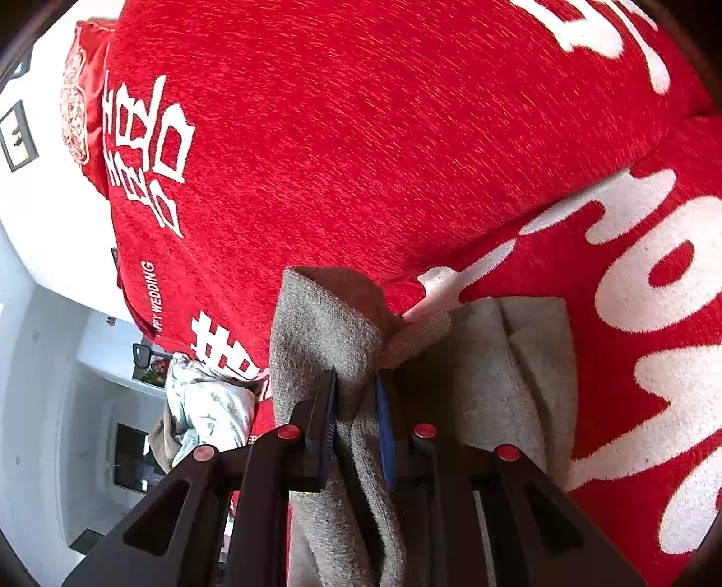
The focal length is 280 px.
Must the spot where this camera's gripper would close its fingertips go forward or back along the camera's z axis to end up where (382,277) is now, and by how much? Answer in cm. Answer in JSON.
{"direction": "forward", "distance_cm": 10.9}

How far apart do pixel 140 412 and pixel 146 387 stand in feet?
4.223

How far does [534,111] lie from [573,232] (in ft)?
0.326

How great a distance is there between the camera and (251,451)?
0.221 ft

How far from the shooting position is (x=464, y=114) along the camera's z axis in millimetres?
121

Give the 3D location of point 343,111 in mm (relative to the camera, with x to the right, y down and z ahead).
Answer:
(-7, -128, 149)

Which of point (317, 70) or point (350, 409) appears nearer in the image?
point (350, 409)

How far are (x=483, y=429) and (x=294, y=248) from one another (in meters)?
0.211

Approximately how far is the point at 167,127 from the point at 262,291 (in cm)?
23.1

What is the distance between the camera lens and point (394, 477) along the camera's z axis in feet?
0.217

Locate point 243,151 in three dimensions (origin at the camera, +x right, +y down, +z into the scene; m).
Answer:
(-0.093, -0.132, 0.195)

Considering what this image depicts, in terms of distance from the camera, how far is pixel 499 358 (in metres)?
0.144

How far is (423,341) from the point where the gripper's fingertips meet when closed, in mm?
41

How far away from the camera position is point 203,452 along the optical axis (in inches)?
2.55

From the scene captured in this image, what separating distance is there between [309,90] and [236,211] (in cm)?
14.6

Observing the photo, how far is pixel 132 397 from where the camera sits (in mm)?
2950

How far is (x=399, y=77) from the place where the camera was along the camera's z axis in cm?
12.0

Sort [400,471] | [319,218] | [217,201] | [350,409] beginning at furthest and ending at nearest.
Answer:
[217,201] > [319,218] > [350,409] > [400,471]

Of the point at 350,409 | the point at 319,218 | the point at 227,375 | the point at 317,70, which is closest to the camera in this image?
the point at 350,409

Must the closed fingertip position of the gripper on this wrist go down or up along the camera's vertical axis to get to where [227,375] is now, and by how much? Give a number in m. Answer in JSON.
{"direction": "down", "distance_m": 0.166}

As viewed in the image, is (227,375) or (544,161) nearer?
(544,161)

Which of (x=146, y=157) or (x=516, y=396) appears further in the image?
(x=146, y=157)

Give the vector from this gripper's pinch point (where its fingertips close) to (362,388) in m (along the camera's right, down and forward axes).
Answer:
(0.002, -0.003, -0.016)

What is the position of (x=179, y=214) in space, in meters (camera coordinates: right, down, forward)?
(-0.224, -0.120, 0.291)

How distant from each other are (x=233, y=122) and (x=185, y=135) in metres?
0.073

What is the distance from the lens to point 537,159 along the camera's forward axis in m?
0.122

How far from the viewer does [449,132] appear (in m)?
0.133
